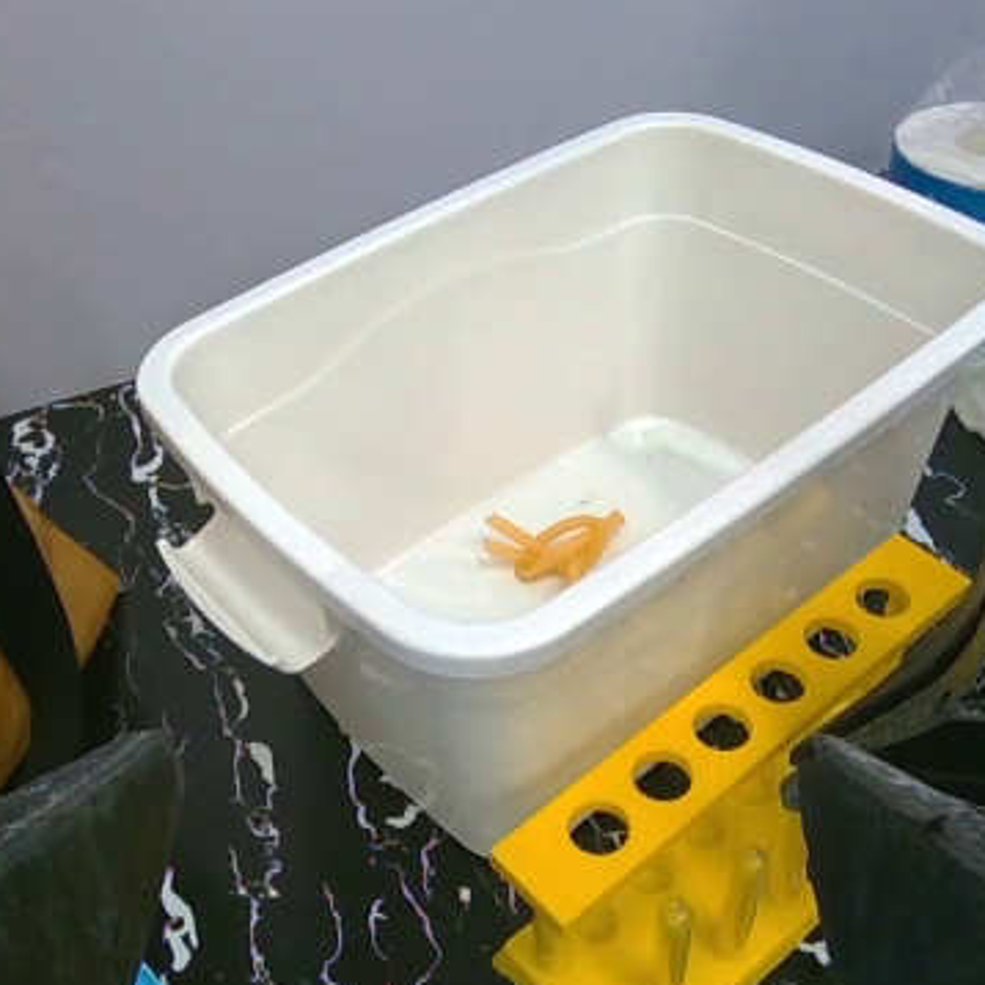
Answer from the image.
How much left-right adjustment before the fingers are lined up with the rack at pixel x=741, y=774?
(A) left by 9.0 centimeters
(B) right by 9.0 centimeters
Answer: B
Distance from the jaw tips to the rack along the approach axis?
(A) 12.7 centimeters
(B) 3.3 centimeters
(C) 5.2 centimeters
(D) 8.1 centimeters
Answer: A
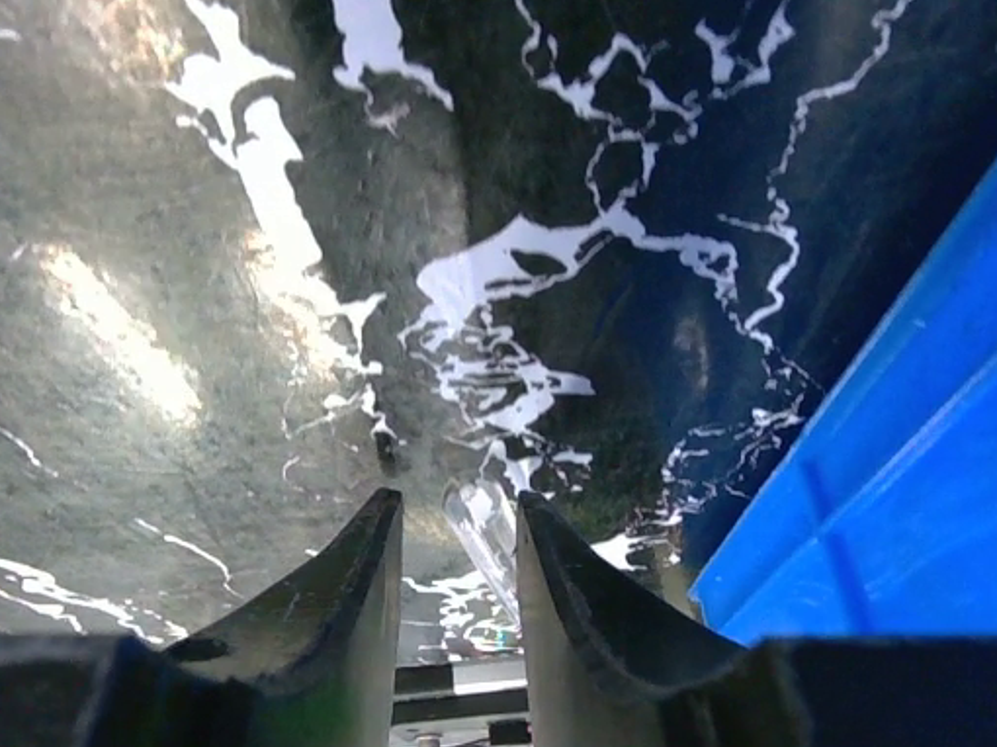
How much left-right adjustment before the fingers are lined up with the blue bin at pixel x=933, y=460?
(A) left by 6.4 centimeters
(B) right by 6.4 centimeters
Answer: B
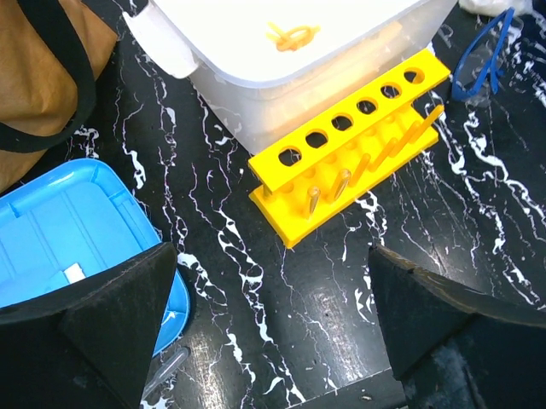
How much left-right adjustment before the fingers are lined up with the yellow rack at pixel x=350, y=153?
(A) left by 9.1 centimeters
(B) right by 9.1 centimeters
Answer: B
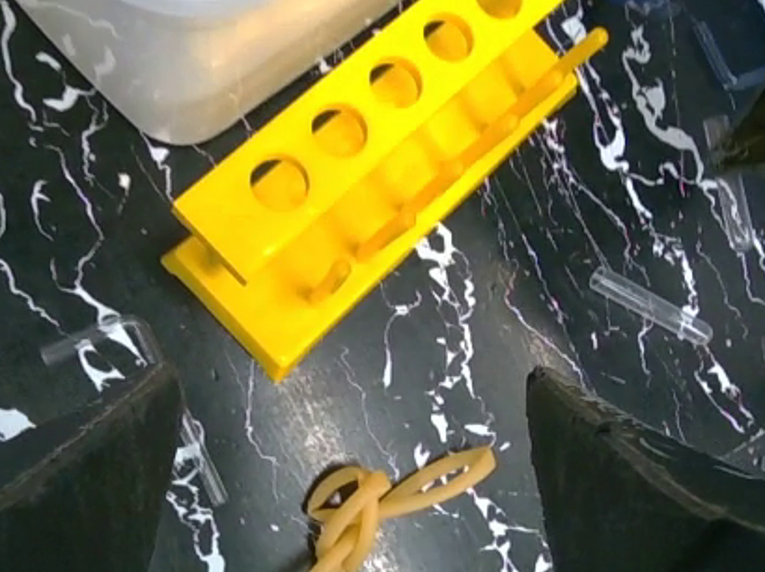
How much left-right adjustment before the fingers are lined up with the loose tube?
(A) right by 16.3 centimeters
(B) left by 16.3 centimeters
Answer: A
